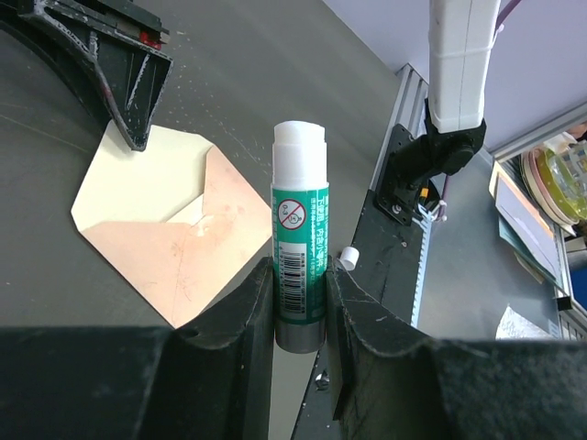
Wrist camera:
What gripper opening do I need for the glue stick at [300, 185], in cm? 1.9 cm.
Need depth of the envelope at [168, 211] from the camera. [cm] 32.7 cm.
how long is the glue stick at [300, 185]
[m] 0.080 m.
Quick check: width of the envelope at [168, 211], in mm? 167 mm.
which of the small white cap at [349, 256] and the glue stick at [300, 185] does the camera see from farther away The small white cap.
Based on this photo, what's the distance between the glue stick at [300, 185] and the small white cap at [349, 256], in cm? 31.6 cm.
